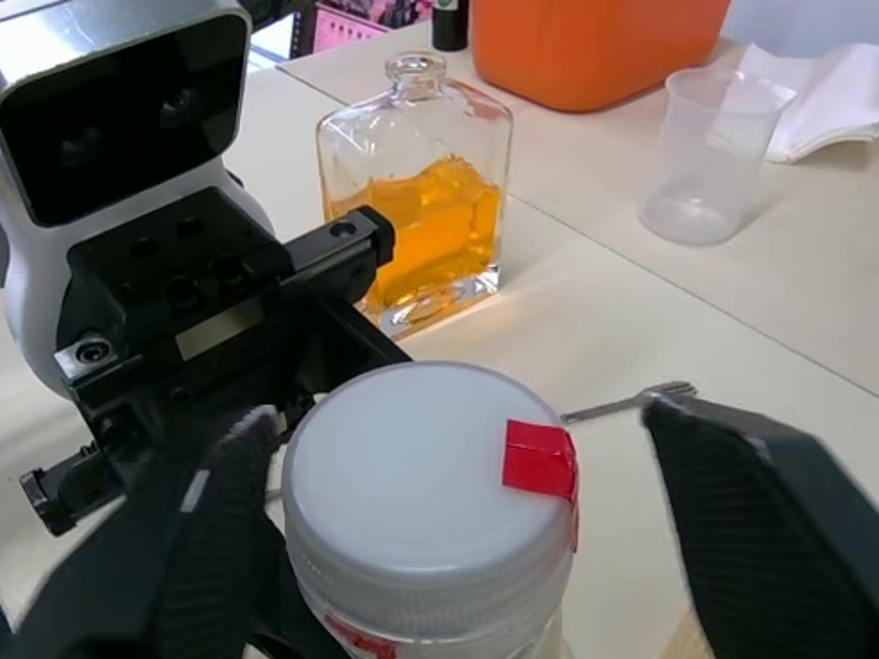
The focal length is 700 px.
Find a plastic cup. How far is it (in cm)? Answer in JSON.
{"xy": [702, 181], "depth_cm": 44.0}
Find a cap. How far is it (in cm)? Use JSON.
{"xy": [430, 464], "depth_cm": 9.5}
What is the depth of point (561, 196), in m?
0.510
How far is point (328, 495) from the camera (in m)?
0.090
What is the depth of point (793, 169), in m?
0.536
